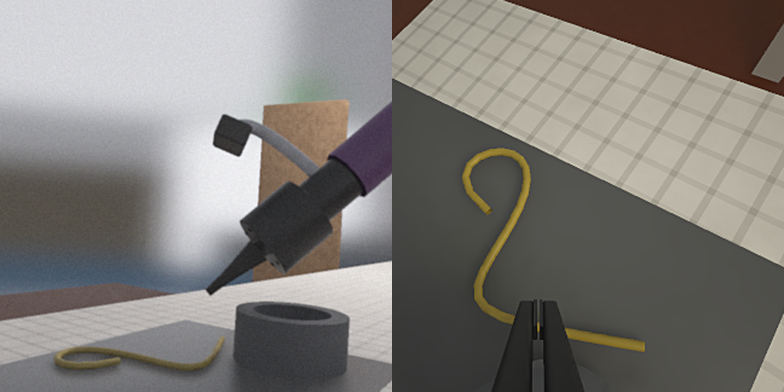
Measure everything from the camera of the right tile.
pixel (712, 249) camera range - 8.3 inches.
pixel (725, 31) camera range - 62.8 inches.
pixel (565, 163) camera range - 9.4 inches.
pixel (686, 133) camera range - 9.9 inches.
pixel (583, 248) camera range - 8.2 inches.
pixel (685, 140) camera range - 9.8 inches.
